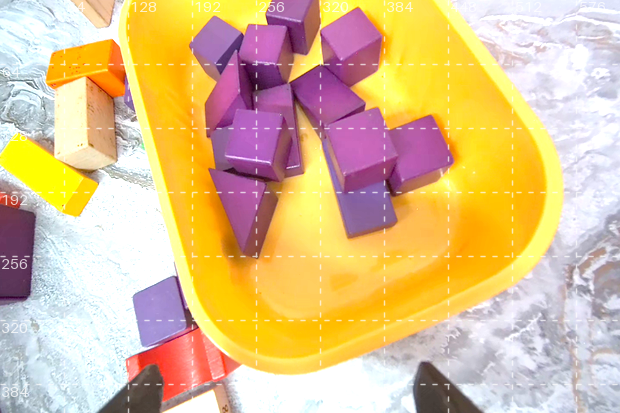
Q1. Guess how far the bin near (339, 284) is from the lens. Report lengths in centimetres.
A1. 17.7

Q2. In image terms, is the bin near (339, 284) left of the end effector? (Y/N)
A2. N

